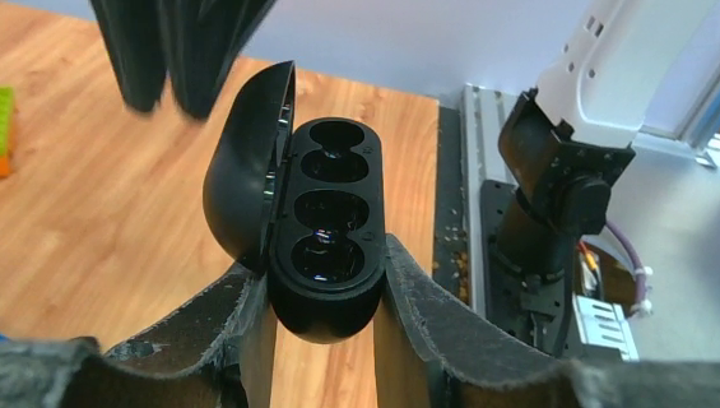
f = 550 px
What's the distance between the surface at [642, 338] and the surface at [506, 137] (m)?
About 0.195 meters
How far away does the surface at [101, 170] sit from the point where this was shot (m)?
About 0.477 meters
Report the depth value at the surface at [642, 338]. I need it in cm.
About 45.2 centimeters
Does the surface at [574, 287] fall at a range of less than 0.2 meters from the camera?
No
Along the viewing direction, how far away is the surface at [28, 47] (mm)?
About 602 millimeters
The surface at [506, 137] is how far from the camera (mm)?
About 431 millimeters
